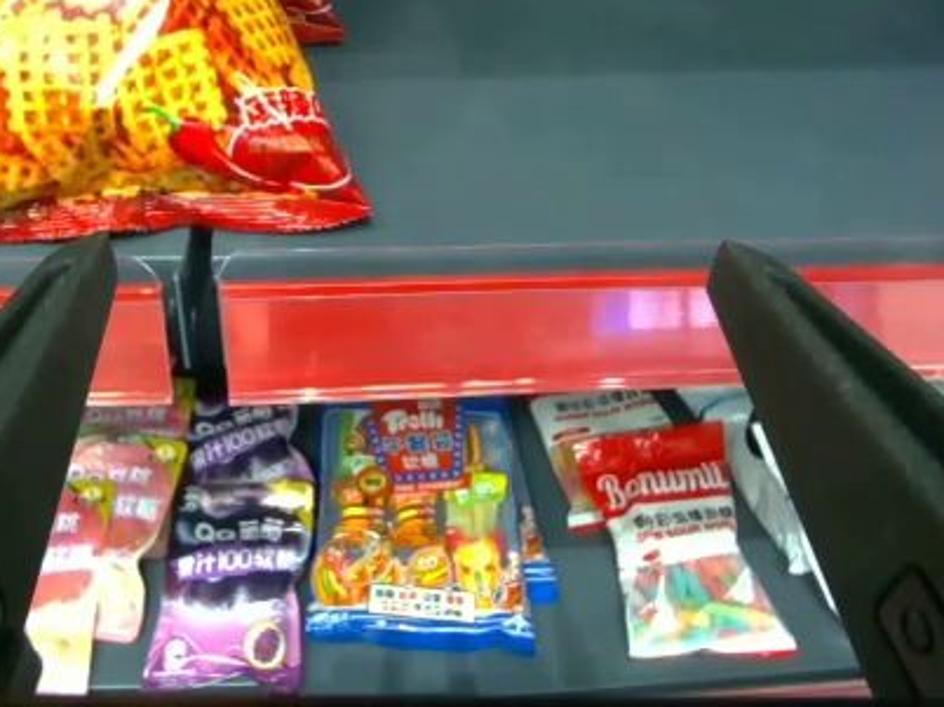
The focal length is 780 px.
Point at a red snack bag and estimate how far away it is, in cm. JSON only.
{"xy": [698, 609], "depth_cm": 48.8}
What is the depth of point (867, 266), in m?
0.221
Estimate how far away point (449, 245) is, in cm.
22.0
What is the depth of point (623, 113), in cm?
27.2
